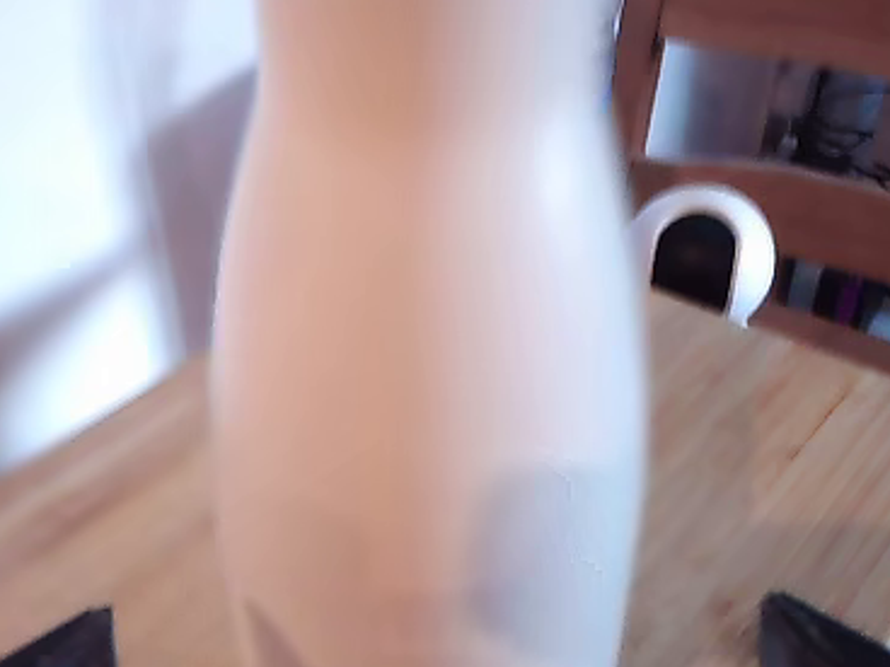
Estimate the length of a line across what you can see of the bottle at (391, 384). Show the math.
True size ≈ 6.3 cm
Opposite edges: (211, 384), (644, 384)
Size in the image = 644 - 211 = 433 px
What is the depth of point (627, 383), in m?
0.159
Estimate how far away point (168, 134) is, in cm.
55.5
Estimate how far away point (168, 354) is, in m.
0.621
